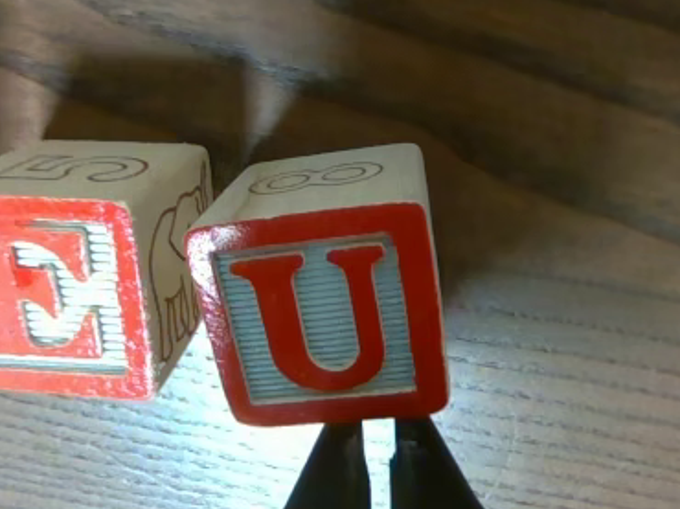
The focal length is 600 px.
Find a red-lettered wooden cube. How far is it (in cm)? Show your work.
Location: (313, 263)
Edges: (201, 306), (436, 276)
Apparent span = √((436 - 201)² + (306 - 276)²) = 237 px
Actual span ≈ 2.9 cm
Depth = focal length · actual span / apparent span = 600 · 2.9 / 237 = 7.3 cm
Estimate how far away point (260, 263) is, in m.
0.072
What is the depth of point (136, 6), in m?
0.093
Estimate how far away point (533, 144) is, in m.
0.096
